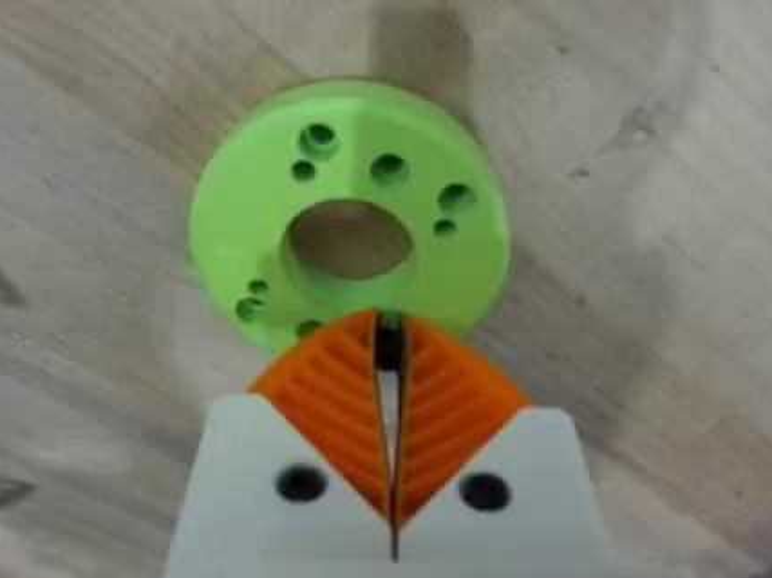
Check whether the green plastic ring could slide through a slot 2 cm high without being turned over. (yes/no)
No
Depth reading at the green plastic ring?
Approximately 16.5 cm
